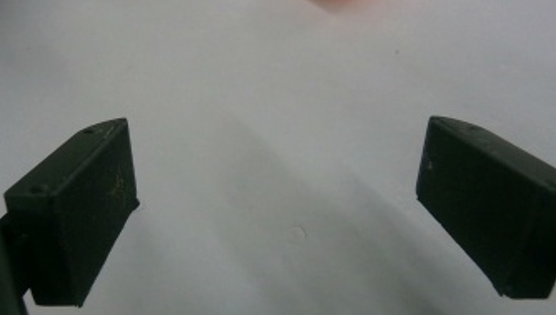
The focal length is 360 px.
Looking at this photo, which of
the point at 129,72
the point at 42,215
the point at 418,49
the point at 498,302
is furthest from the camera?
the point at 129,72

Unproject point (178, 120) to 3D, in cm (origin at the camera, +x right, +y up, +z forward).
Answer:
(-4.5, 1.7, 16.0)

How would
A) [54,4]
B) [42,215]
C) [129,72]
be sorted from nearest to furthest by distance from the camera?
[42,215], [129,72], [54,4]

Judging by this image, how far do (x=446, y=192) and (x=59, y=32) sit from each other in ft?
0.736

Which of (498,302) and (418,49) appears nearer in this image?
(498,302)

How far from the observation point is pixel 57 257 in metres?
0.067

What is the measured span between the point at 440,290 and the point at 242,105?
101mm

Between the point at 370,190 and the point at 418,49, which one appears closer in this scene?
the point at 370,190

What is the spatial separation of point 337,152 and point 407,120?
30 mm

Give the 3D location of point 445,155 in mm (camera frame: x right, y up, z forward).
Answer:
(35, 0, 79)

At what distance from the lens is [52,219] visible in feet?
0.212

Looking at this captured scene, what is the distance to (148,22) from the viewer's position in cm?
19.5

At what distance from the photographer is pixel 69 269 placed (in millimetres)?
68

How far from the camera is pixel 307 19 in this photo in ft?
0.582

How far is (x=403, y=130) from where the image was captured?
0.464 ft

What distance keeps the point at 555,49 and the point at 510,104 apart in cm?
3.2

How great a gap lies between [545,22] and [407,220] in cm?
10.6

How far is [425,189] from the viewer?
0.285ft

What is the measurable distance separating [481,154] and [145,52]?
16.6cm

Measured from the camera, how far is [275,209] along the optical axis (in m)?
0.135

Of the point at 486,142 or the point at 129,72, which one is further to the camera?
the point at 129,72

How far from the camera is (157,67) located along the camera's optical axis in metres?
0.178

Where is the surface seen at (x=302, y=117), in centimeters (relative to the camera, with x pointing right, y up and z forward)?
(1.0, 1.7, 15.1)
